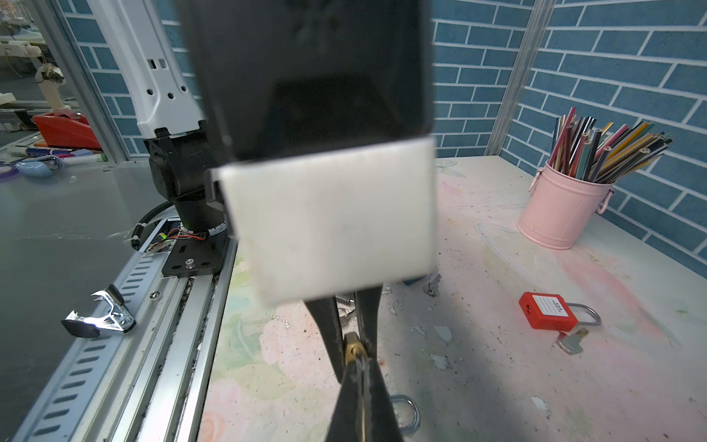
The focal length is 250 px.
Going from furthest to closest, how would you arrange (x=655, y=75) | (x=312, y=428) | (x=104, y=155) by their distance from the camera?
1. (x=104, y=155)
2. (x=655, y=75)
3. (x=312, y=428)

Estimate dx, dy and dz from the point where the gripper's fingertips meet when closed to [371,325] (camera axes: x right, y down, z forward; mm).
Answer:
(7, -8, 26)

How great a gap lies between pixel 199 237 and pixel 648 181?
2.621ft

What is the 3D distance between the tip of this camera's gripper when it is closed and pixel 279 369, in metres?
0.191

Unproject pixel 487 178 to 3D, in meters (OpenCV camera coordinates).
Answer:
(0.324, -0.125, 0.630)

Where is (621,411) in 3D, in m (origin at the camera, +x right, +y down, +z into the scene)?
(0.252, 0.162, 0.237)

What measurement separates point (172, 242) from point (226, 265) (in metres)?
0.096

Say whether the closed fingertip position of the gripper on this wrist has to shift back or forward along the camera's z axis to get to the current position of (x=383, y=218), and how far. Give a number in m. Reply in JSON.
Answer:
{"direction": "back", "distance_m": 0.060}

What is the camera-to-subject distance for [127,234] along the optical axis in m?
0.385

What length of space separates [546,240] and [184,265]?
0.560 meters

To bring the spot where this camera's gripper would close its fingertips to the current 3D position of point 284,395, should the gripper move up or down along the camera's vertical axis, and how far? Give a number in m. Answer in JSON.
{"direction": "down", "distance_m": 0.093}

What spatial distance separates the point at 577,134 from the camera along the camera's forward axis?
393mm

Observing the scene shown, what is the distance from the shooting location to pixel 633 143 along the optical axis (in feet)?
1.170

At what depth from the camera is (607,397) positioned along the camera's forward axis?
9.73 inches

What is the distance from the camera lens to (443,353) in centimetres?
27.2

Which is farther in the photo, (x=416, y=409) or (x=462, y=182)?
(x=462, y=182)

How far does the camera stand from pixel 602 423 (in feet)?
0.751

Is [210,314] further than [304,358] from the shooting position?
Yes

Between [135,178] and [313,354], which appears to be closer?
[313,354]

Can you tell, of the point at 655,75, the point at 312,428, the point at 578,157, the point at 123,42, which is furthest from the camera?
the point at 655,75

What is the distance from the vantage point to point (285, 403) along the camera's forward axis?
0.746 ft

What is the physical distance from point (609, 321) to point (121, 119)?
93.9cm

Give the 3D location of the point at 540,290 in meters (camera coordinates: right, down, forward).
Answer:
(0.255, 0.077, 0.351)

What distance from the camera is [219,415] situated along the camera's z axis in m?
0.217

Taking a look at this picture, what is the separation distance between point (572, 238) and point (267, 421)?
49.8 centimetres

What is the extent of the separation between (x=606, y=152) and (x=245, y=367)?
0.483 metres

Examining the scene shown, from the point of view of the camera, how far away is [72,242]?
36.7 cm
